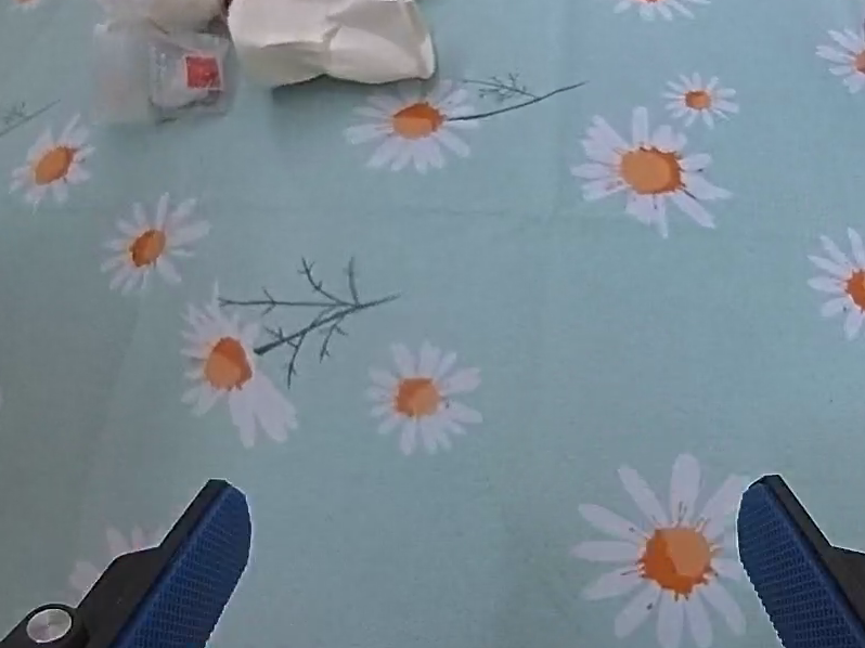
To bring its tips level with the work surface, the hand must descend 3 inches.
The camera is 8 inches above the work surface.
